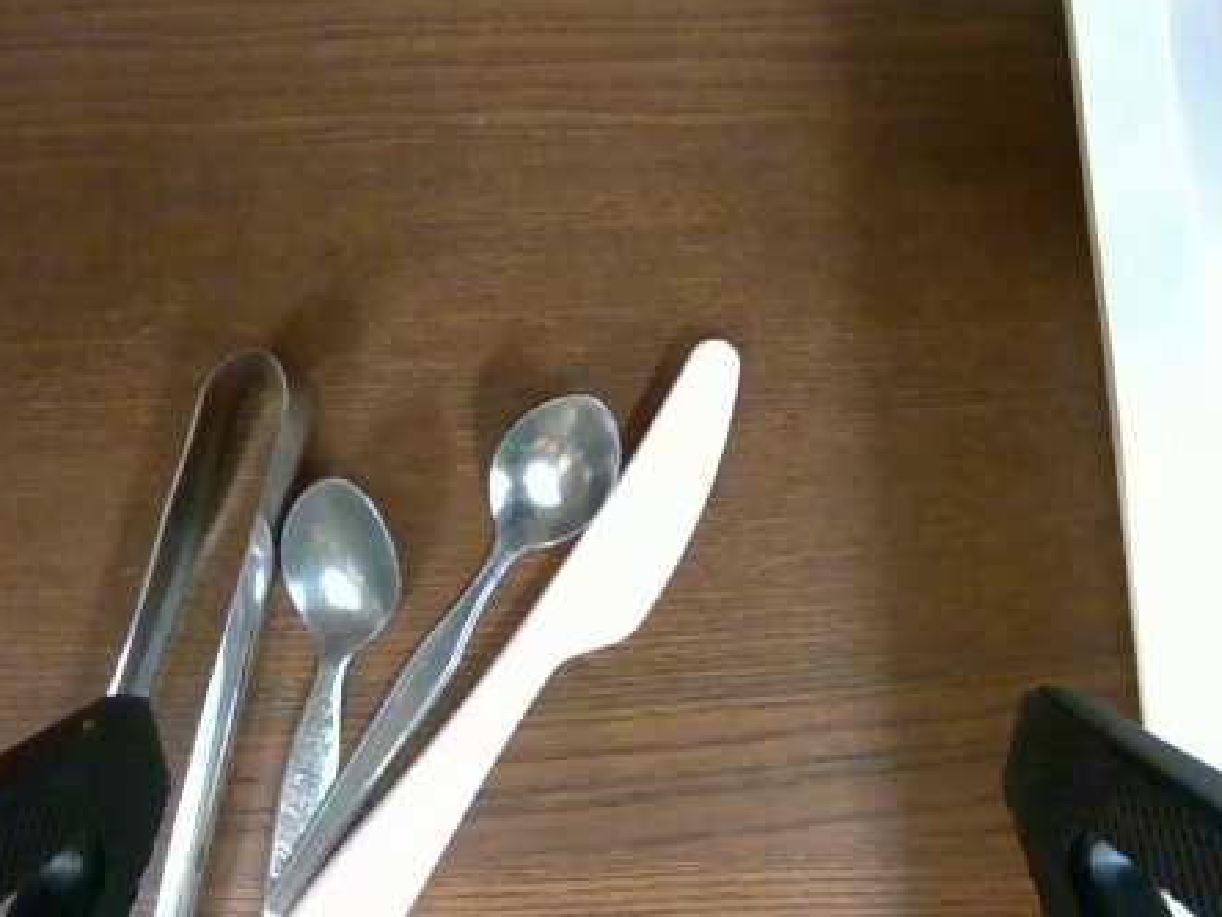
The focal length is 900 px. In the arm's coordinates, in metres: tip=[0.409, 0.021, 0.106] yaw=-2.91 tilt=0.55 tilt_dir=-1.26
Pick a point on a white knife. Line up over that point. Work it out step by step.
White knife: at (609, 582)
Where the gripper would land: (608, 615)
Offset right in the image ≈ 0.000 m
Offset up in the image ≈ 0.008 m
Image right, in the arm's axes = (cos(yaw), sin(yaw)) = (cos(-2.91), sin(-2.91)) = (-0.973, -0.230)
Image up, in the arm's axes = (-sin(yaw), cos(yaw)) = (0.230, -0.973)
Move = offset right × image right + offset up × image up = 0.000 × (-0.973, -0.230) + 0.008 × (0.230, -0.973) = (0.002, -0.008) m
Target = tip + move = (0.409, 0.021) + (0.002, -0.008) = (0.411, 0.013) m
Distance to move = √(0.002² + (-0.008)²) = 0.008 m
Lined up before moving (within 0.02 m)? 0.008 < 0.02, so yes
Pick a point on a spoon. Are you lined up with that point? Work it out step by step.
Spoon: at (334, 549)
Where the gripper would land: (608, 615)
Offset right in the image ≈ -0.060 m
Offset up in the image ≈ 0.016 m
Image right, in the arm's axes = (cos(yaw), sin(yaw)) = (cos(-2.91), sin(-2.91)) = (-0.973, -0.230)
Image up, in the arm's axes = (-sin(yaw), cos(yaw)) = (0.230, -0.973)
Move = offset right × image right + offset up × image up = -0.060 × (-0.973, -0.230) + 0.016 × (0.230, -0.973) = (0.062, -0.002) m
Target = tip + move = (0.409, 0.021) + (0.062, -0.002) = (0.471, 0.019) m
Distance to move = √(0.062² + (-0.002)²) = 0.062 m
Lined up (within 0.02 m)? 0.062 ≥ 0.02, so no
